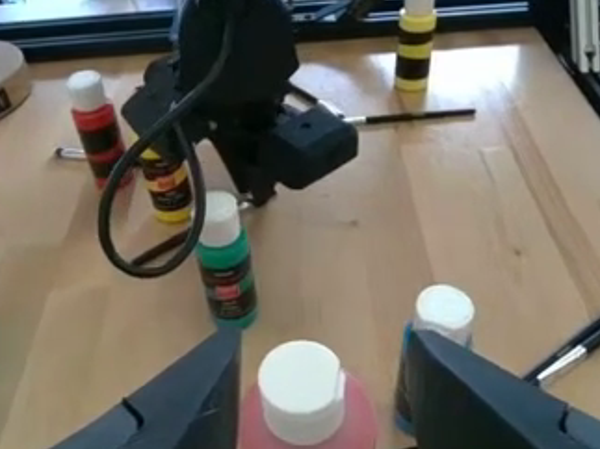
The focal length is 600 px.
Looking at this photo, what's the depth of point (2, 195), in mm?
520 millimeters
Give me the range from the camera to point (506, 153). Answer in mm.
538 millimeters
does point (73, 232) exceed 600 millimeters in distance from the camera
nope
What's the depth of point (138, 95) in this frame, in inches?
15.8 inches
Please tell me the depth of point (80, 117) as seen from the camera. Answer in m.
0.473 meters
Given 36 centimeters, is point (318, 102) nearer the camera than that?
nope
